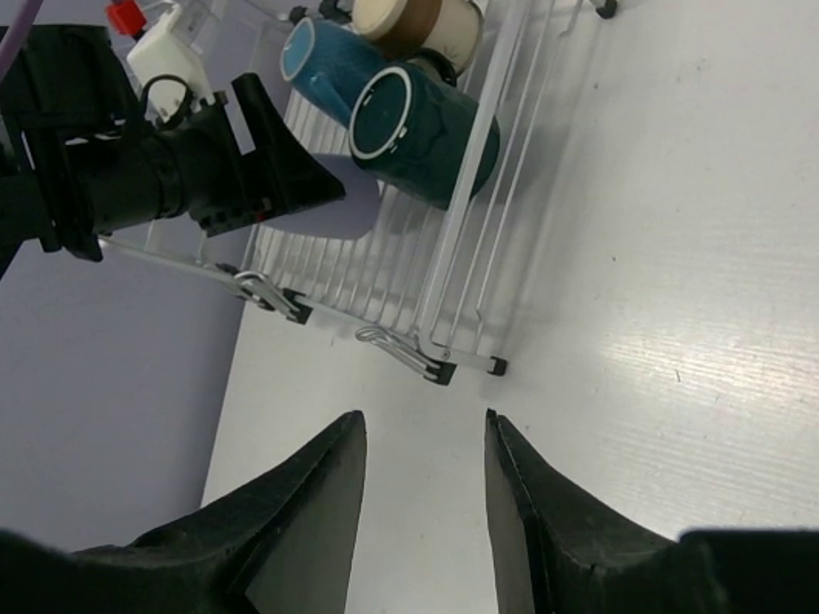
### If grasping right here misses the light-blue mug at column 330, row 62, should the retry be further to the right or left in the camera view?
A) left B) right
A

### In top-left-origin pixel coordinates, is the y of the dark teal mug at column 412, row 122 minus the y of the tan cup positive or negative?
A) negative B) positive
B

